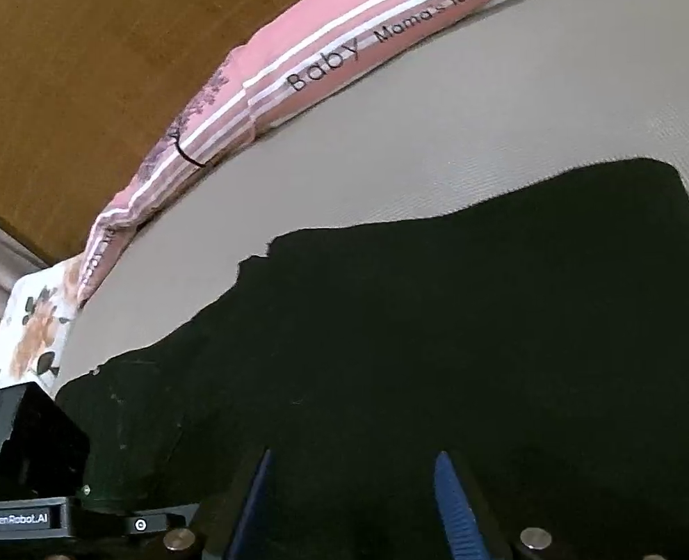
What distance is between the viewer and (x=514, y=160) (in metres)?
0.237

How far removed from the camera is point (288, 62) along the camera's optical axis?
457 millimetres

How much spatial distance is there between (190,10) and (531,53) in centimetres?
54.0

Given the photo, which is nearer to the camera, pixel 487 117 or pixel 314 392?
pixel 314 392

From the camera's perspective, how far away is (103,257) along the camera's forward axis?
2.331ft

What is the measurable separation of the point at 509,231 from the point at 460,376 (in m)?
0.078

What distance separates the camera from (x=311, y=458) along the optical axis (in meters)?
0.182

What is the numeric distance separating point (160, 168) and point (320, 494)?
564mm

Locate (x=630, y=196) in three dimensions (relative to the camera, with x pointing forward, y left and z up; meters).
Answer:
(0.165, -0.130, 0.044)

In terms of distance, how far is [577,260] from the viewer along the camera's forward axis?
164mm

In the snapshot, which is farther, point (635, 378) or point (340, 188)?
point (340, 188)

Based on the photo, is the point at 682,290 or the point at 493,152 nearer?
the point at 682,290

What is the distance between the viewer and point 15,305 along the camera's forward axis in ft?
2.779

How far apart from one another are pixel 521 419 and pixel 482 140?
193 millimetres

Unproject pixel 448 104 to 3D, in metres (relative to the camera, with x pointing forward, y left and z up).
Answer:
(0.319, -0.081, 0.143)

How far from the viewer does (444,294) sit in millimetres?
185

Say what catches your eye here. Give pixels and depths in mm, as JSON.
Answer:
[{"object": "black pants", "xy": [459, 375], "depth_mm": 165}, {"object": "pink pillow", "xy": [391, 35], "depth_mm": 416}]

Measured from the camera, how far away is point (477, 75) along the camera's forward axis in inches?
12.63
